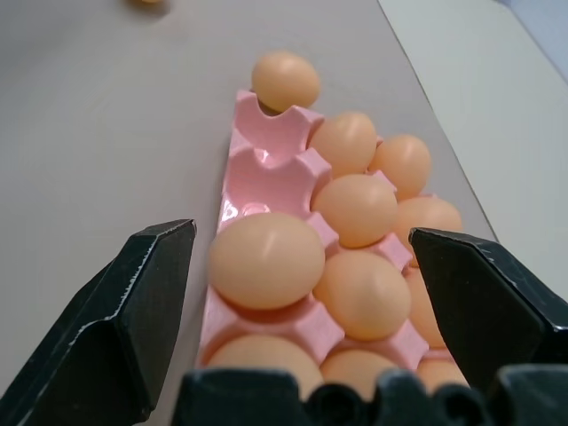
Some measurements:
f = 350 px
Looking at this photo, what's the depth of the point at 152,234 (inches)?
The estimated depth of the point at 152,234 from the camera is 2.9 inches.

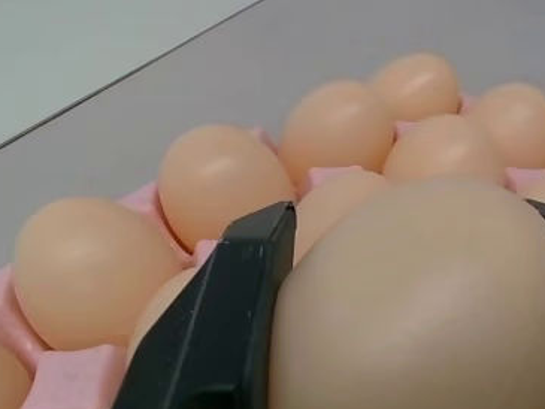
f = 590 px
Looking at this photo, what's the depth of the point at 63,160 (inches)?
The estimated depth of the point at 63,160 from the camera is 9.8 inches.

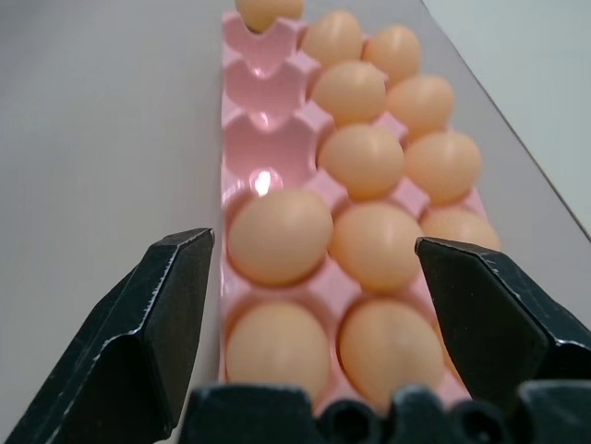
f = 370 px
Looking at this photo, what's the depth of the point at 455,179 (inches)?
The estimated depth of the point at 455,179 from the camera is 7.5 inches.

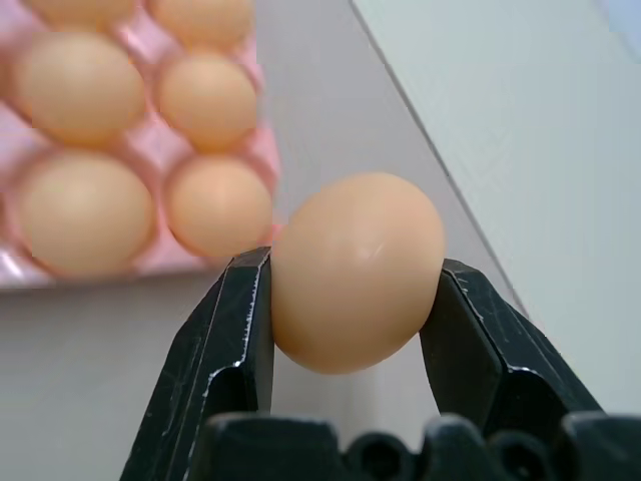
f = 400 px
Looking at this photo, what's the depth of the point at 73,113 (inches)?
The estimated depth of the point at 73,113 from the camera is 4.9 inches.

